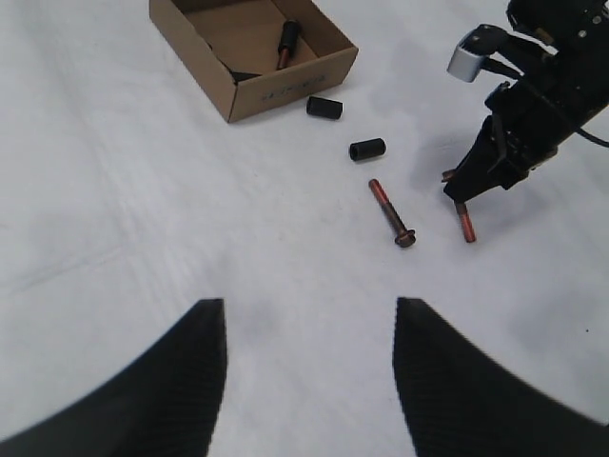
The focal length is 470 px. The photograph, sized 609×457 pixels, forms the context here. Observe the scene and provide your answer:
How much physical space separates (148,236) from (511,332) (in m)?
0.320

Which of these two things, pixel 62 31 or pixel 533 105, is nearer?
pixel 533 105

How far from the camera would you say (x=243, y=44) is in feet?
1.630

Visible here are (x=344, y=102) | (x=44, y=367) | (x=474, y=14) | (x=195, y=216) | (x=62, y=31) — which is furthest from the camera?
(x=474, y=14)

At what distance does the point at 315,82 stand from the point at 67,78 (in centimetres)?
22.6

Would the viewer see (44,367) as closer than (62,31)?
Yes

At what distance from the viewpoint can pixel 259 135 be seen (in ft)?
1.458

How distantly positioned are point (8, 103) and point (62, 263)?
0.486 feet

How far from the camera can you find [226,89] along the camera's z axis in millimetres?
413

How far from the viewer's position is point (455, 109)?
550mm

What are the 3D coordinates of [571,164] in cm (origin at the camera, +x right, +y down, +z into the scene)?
(31.6, -5.2, 56.4)

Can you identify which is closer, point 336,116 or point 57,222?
point 57,222

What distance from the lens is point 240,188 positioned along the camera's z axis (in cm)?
40.8

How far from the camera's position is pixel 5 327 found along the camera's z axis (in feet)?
0.995

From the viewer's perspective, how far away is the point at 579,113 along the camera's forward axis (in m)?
0.352

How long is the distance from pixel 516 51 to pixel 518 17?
0.96 inches

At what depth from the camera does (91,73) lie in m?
0.420

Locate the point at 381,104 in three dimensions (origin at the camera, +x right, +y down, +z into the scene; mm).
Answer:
(83, -114, 517)

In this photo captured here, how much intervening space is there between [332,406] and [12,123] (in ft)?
1.076

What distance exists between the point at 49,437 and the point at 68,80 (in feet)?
1.349

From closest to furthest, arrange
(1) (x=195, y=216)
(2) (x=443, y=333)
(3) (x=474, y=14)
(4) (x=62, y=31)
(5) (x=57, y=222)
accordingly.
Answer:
(2) (x=443, y=333) → (5) (x=57, y=222) → (1) (x=195, y=216) → (4) (x=62, y=31) → (3) (x=474, y=14)

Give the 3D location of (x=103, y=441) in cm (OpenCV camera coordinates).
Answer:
(-2.6, 3.0, 6.2)

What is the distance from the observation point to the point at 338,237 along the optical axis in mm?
414
